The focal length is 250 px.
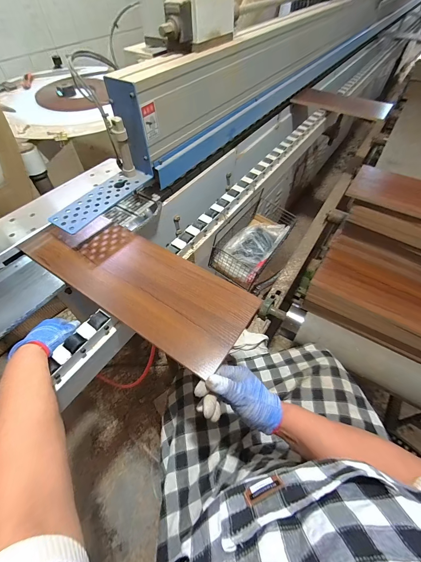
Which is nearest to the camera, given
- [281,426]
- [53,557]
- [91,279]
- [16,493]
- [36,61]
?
[53,557]

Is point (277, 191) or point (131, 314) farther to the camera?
point (277, 191)

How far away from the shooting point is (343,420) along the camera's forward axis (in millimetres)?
516

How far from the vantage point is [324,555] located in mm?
193

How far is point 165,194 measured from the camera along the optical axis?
0.66 meters

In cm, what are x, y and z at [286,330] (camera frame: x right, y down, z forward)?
(21.5, 13.8, 71.7)

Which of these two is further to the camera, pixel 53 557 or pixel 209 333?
pixel 209 333

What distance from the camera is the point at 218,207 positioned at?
0.62 meters

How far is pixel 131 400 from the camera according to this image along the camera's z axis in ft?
3.99

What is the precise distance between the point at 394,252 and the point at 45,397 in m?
0.83

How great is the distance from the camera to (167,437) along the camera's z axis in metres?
0.55

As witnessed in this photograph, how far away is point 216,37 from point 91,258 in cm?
58.9

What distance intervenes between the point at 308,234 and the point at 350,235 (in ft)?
1.14

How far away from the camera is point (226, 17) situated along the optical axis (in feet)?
1.96

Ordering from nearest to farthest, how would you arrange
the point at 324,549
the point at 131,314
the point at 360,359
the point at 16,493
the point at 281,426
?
the point at 324,549 < the point at 16,493 < the point at 281,426 < the point at 131,314 < the point at 360,359

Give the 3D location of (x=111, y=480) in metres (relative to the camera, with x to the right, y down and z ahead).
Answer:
(-0.404, 0.809, 1.026)

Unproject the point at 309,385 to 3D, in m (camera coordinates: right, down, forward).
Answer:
(0.227, 0.237, 0.579)

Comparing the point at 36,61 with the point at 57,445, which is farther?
the point at 36,61

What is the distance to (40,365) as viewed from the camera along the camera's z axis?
0.36m

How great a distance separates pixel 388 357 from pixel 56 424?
0.70 metres

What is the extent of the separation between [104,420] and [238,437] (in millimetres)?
928

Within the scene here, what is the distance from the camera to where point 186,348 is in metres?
0.39

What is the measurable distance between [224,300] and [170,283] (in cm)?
10.4
